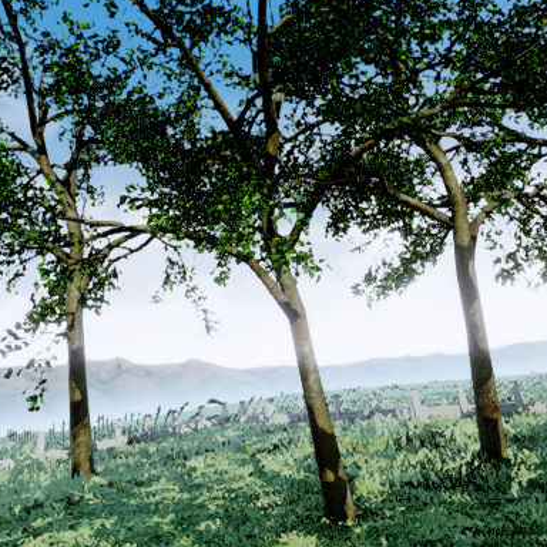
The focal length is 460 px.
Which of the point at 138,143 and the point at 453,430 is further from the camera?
the point at 453,430

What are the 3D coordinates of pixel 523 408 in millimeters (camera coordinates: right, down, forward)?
(15403, 8185, 31342)

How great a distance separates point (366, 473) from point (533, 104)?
13655 millimetres

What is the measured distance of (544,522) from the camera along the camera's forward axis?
40.6 feet

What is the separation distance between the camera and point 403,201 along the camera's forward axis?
2177 centimetres

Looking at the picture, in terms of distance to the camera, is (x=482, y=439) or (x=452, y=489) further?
(x=482, y=439)

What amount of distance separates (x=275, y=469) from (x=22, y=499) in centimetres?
1096

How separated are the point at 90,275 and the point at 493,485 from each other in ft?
71.0

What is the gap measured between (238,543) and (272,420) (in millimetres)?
29718

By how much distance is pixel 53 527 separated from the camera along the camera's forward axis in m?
15.8

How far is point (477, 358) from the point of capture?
1957 cm

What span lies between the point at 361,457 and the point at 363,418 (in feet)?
50.5

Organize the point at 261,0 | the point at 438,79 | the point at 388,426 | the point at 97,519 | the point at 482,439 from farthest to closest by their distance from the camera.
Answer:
the point at 388,426, the point at 482,439, the point at 97,519, the point at 261,0, the point at 438,79

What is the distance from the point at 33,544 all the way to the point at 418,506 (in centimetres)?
1160

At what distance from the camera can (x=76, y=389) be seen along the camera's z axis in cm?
2409

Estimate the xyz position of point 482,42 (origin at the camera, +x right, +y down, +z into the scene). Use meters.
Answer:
(8.73, -9.89, 19.44)

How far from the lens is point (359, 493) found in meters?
16.5

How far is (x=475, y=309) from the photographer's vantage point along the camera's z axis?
19.8 meters

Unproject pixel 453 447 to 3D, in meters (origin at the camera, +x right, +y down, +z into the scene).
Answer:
(8.18, 7.93, 23.07)

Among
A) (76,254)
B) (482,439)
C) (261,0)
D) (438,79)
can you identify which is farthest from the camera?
(76,254)

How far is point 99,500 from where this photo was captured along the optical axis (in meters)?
18.9

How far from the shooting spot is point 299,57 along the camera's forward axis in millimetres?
13575

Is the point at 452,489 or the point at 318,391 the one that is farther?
the point at 452,489
